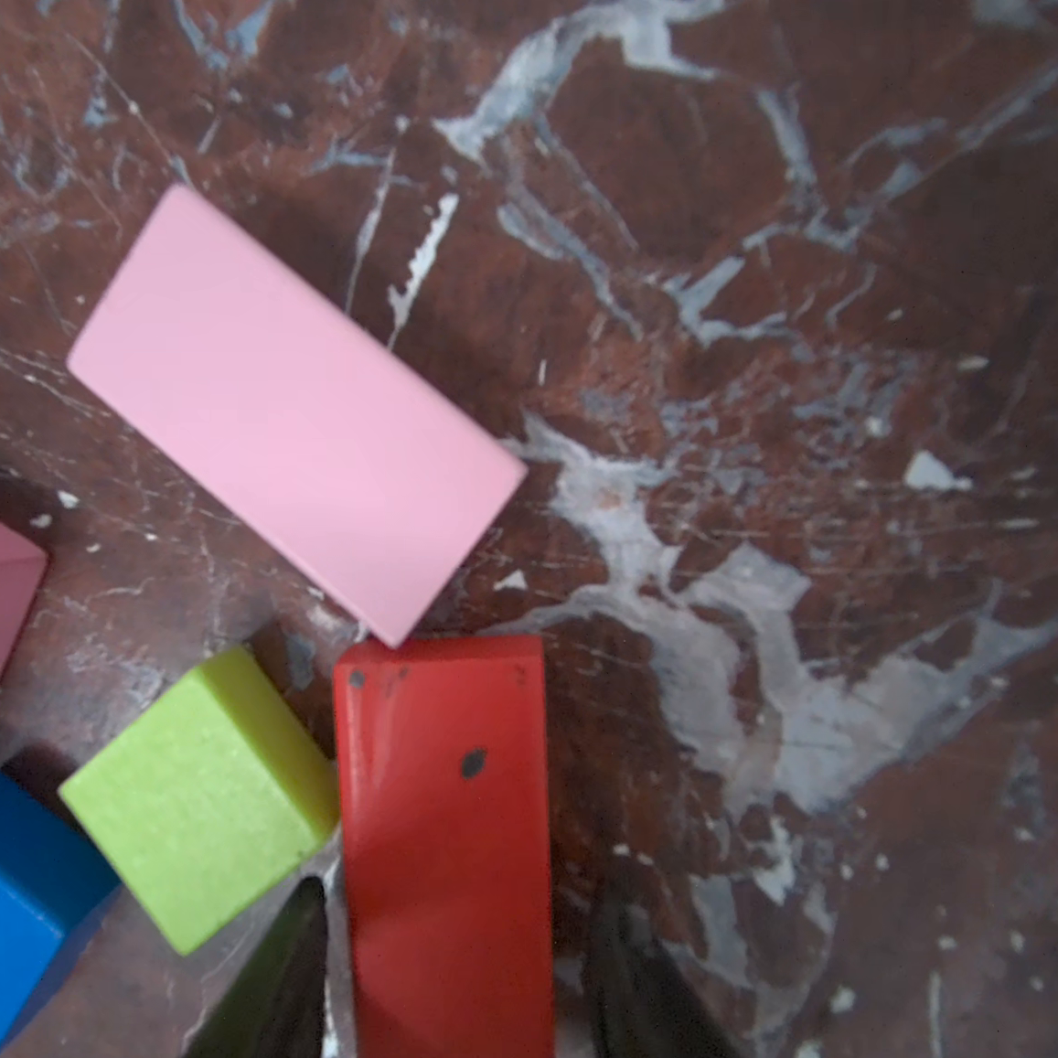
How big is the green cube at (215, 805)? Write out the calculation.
Real span ≈ 3.0 cm
Edge pixels: (144, 711), (276, 885)
Apparent span = √((276 - 144)² + (885 - 711)²) = 218 px
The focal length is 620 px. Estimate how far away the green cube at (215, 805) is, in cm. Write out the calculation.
Distance = focal length · real span / apparent span = 620 · 3.0 / 218 = 8.5 cm
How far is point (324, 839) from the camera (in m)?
0.09
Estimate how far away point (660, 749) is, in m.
0.10
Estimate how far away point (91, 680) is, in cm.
10.7
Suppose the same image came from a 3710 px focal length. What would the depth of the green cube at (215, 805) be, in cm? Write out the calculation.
Distance = focal length · real span / apparent span = 3710 · 3.0 / 218 = 51.1 cm
